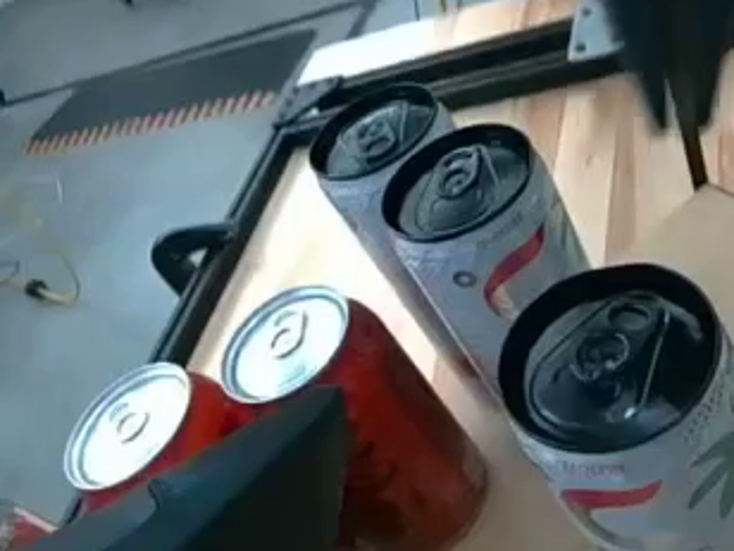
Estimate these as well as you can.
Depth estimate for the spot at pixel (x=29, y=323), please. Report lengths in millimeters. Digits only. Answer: 2600
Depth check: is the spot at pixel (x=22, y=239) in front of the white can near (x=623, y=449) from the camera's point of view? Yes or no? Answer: no
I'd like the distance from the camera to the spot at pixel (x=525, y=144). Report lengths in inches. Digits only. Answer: 9.7
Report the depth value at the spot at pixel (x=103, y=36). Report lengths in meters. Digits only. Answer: 4.201
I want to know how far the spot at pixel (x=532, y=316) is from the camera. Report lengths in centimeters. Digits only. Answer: 19.6
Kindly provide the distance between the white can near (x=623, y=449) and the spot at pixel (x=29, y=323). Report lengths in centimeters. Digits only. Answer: 267.2
